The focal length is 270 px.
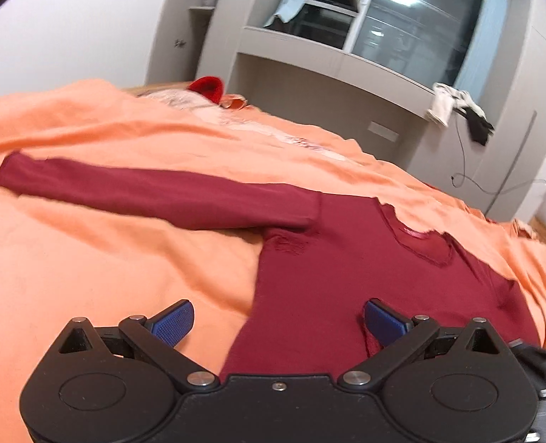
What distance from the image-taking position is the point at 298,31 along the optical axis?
2.002 m

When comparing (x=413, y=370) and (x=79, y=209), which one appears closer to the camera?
(x=413, y=370)

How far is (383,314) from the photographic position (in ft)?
0.386

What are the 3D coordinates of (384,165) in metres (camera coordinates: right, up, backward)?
(0.496, 0.260, -1.105)

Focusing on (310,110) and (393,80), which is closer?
(393,80)

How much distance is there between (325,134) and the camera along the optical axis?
1.146 meters

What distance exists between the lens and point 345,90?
194.2 centimetres

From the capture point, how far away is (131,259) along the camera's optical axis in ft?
0.666

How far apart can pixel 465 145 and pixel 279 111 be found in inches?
60.00

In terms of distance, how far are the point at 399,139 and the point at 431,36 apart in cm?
119.7

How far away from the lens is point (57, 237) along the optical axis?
0.183m

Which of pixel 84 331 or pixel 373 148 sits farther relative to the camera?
pixel 373 148

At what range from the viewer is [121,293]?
0.169 meters

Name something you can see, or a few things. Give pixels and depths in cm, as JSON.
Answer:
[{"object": "dark red long-sleeved sweater", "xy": [347, 274], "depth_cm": 27.6}, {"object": "orange bedsheet", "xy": [109, 277], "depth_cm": 17.5}, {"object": "shelf", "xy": [329, 57], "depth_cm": 144.9}]

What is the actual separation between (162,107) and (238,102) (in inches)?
27.45

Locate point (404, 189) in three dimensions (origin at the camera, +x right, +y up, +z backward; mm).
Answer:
(316, 82, -583)

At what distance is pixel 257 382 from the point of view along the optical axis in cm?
5.9

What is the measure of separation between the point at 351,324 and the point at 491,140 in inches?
74.72
